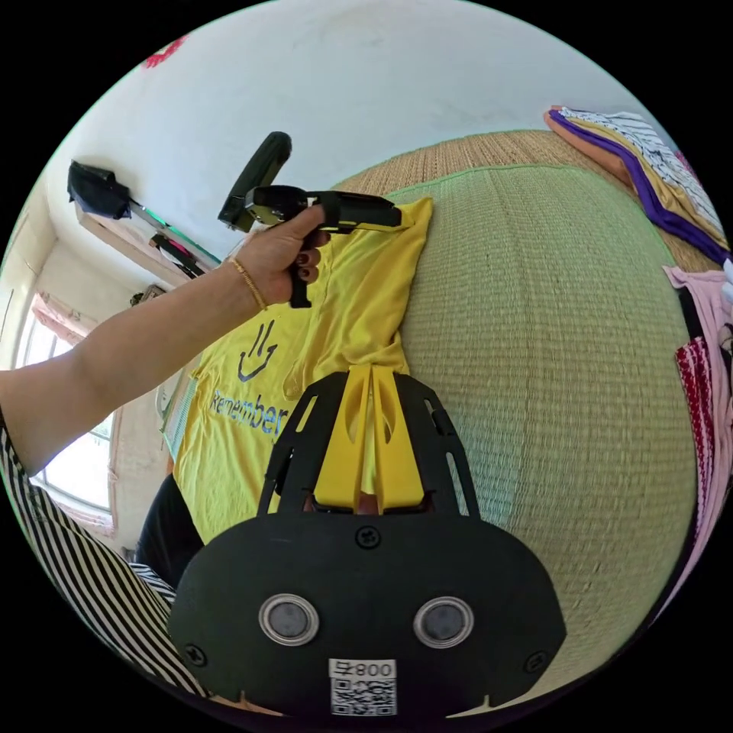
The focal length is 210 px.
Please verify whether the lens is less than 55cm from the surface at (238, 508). Yes.
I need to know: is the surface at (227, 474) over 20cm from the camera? Yes.
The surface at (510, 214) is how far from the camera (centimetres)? 19.1
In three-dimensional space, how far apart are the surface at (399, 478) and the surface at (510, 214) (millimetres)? 313
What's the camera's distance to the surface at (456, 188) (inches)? 10.3
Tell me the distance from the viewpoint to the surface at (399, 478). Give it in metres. 0.065
